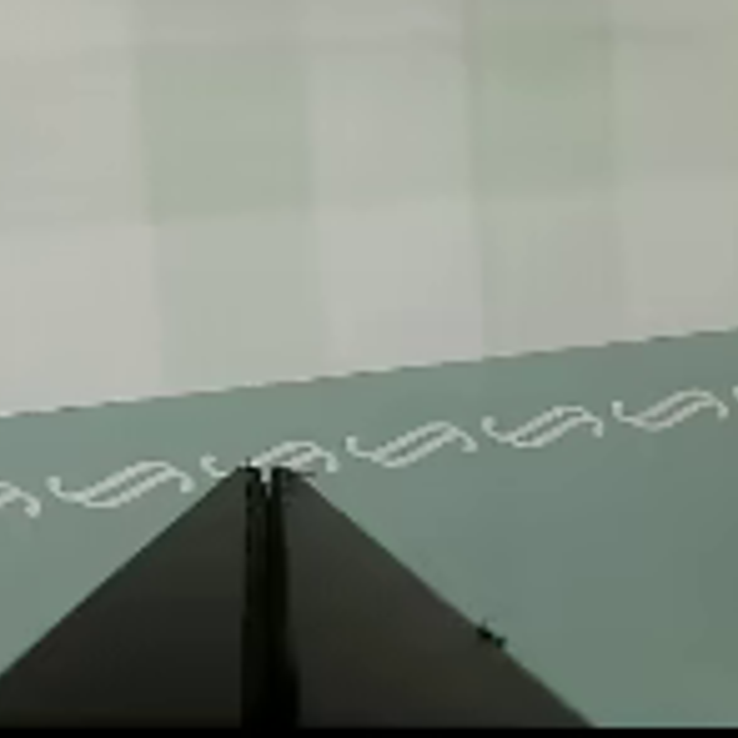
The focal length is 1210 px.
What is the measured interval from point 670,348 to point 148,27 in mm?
154

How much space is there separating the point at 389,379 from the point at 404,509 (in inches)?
1.28

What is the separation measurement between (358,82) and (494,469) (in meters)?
0.101

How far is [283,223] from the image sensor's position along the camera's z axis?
28.1 cm

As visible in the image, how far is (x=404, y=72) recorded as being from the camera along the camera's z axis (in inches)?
11.27

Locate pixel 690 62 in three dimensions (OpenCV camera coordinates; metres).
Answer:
(0.081, -0.078, 0.310)

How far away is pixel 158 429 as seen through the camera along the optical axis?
0.906 ft

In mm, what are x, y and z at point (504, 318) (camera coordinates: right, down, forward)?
(33, -12, 301)

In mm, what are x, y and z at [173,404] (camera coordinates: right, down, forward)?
(-45, 8, 277)

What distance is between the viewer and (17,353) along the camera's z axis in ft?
0.867

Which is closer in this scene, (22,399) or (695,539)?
(22,399)

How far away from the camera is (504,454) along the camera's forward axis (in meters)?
0.305

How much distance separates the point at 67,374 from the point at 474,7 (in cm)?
13.0

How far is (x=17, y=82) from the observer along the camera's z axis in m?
0.259

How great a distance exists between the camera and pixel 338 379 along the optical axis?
0.289m

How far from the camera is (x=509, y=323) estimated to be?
0.301m

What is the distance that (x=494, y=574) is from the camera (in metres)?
0.307

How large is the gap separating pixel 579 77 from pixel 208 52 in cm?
9.3

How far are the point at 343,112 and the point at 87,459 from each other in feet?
0.329
